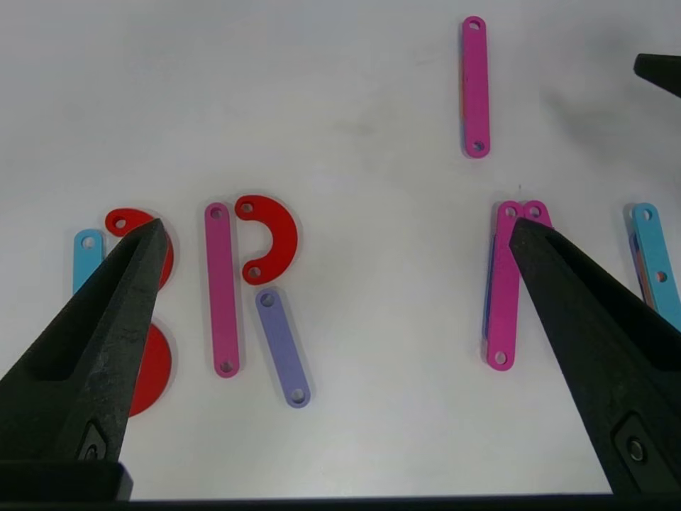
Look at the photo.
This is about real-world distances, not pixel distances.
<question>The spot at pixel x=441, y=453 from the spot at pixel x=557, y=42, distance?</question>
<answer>approximately 36.6 cm</answer>
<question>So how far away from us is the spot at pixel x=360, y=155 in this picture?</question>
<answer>approximately 37.4 cm</answer>
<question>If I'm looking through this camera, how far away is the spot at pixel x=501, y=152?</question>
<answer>approximately 39.0 cm</answer>
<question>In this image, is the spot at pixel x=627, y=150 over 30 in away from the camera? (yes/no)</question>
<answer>no</answer>
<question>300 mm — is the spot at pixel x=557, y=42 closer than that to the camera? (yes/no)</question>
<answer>no</answer>
